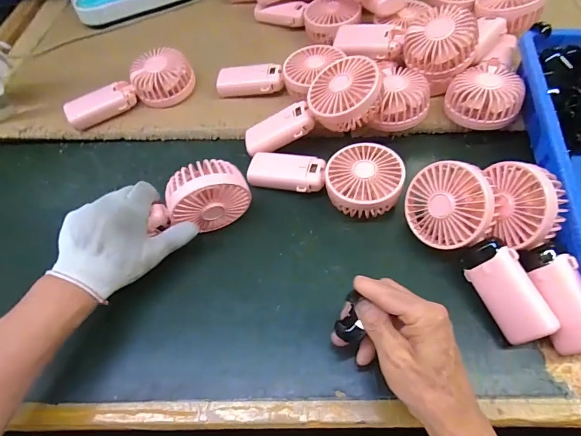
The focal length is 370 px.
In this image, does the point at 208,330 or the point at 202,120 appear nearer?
the point at 208,330

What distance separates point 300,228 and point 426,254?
140mm

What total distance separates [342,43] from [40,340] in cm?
49.1

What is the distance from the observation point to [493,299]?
341 mm

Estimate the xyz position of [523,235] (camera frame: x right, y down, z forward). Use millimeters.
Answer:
(222, 17, 349)

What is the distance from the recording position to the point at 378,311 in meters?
0.295

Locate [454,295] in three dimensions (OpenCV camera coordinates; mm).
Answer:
(165, 78, 370)

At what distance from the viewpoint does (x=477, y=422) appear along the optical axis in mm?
260

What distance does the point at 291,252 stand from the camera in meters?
0.412

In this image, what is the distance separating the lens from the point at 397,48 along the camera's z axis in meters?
0.481

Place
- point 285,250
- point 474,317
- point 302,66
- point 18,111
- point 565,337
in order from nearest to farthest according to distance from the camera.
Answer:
1. point 565,337
2. point 474,317
3. point 285,250
4. point 302,66
5. point 18,111

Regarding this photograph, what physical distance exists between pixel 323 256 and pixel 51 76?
531 millimetres

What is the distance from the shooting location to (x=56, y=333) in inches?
12.66

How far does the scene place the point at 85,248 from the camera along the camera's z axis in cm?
34.7

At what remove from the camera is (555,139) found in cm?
37.7

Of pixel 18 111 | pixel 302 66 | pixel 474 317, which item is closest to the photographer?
pixel 474 317

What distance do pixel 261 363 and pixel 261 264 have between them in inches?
4.10

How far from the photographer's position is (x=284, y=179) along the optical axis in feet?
1.429

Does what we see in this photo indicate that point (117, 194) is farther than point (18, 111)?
No

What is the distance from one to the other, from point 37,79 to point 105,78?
0.110 m

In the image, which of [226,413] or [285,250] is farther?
[285,250]

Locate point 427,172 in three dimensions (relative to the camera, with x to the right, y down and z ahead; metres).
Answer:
(0.143, -0.047, 0.382)

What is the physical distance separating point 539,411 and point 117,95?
23.56 inches
